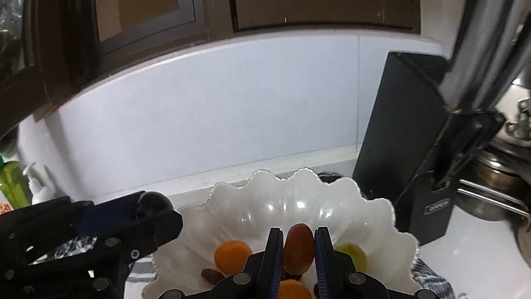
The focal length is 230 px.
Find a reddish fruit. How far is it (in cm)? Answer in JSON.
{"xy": [298, 248], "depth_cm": 11.7}
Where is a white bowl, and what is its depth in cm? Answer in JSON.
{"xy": [302, 199], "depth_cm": 31.5}
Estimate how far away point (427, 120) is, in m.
0.178
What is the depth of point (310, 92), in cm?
32.6
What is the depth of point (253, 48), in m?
0.272
